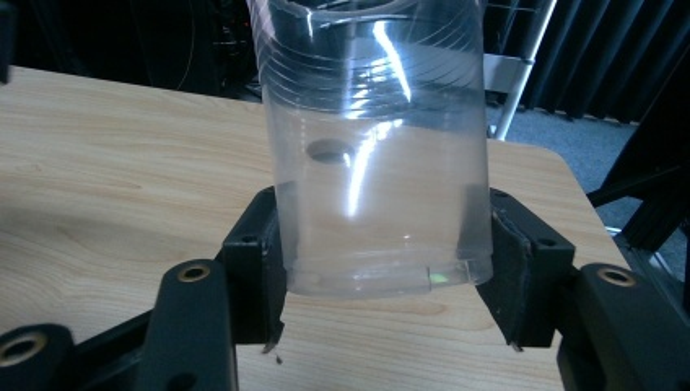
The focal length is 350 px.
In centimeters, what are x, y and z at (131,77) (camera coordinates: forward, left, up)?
(145.2, 88.1, 49.2)

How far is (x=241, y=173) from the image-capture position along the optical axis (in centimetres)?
31.9

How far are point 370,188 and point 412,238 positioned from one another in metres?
0.015

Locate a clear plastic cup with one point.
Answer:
(373,147)

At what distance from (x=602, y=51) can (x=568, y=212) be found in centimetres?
190.3

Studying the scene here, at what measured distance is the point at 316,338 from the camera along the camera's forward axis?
19.9 centimetres

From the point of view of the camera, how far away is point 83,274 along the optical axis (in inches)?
8.68

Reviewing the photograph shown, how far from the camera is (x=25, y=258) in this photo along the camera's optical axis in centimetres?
22.7

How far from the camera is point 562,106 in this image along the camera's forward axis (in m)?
1.940

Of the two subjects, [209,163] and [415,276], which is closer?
[415,276]

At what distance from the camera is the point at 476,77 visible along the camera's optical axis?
78 mm

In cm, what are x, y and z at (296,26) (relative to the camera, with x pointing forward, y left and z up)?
(7.6, 1.0, 3.6)

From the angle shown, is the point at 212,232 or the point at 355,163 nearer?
the point at 355,163

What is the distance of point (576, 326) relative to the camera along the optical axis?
0.068 metres

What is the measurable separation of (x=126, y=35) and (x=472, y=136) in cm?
165.8

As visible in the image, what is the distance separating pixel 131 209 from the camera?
0.889 ft

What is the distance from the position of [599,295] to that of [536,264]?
0.012 metres
